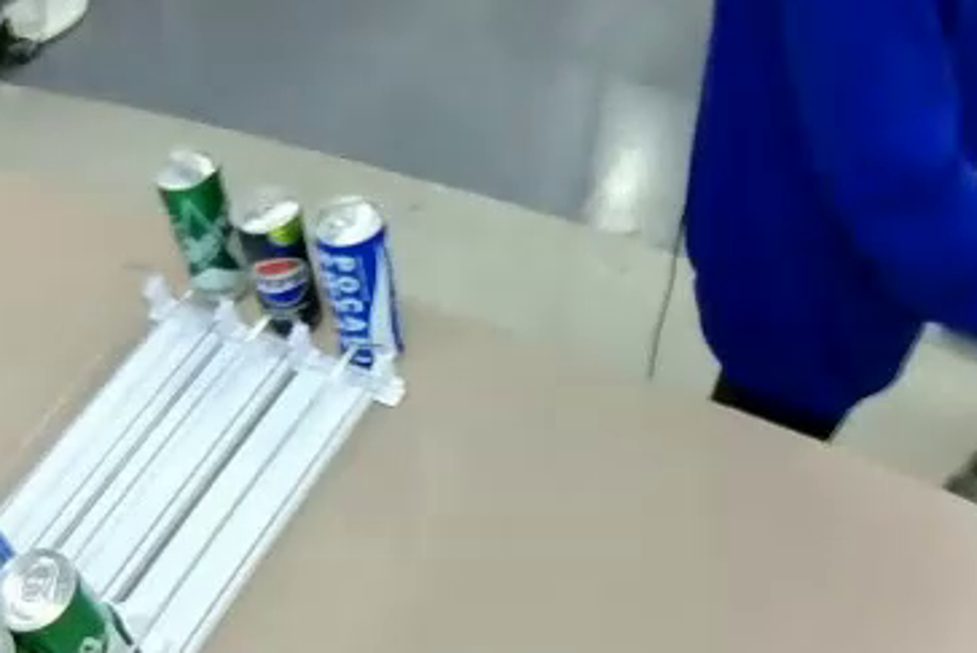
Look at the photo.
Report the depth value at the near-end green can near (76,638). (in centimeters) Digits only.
52.5

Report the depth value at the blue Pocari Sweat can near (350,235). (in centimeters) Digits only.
66.1

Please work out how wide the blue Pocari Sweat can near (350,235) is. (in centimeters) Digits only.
4.8

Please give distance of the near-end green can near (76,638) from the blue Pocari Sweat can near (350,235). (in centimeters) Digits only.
32.4

